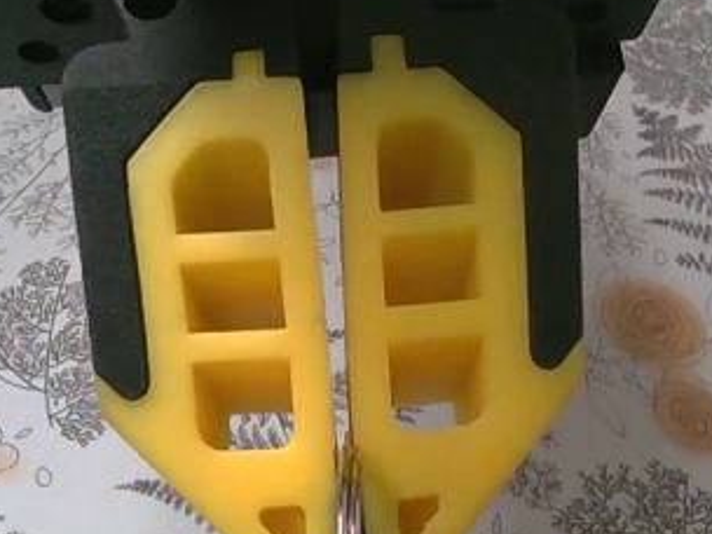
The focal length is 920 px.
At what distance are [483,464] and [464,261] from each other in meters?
0.022

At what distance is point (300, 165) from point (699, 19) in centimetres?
46.0

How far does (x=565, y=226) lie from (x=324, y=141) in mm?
32

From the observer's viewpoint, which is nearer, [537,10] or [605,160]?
[537,10]

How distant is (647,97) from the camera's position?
0.438m

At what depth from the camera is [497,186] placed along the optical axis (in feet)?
0.326

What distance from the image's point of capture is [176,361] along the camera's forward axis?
98mm

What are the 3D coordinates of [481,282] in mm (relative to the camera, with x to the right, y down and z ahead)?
(13, 2, 100)

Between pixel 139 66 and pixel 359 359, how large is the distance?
1.56 inches

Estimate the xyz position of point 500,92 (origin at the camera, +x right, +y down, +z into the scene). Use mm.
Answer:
(16, -19, 99)

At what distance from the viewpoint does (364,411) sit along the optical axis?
99 millimetres

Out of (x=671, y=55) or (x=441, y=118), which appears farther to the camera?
(x=671, y=55)

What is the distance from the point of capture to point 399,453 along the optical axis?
10.0cm

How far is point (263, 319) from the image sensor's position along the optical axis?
0.349 ft

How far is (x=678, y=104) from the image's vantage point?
1.431 ft

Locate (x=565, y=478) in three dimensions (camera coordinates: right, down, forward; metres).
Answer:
(0.064, 0.065, 0.281)

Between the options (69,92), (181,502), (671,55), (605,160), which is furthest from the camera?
(671,55)

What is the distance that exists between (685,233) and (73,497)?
25.4 cm

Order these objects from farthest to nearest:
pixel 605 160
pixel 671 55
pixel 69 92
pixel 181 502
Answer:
pixel 671 55, pixel 605 160, pixel 181 502, pixel 69 92

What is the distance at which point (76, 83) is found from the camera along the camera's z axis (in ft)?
0.321

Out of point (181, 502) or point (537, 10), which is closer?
point (537, 10)

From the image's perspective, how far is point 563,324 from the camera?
10.0cm

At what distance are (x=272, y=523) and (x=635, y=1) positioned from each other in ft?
0.288
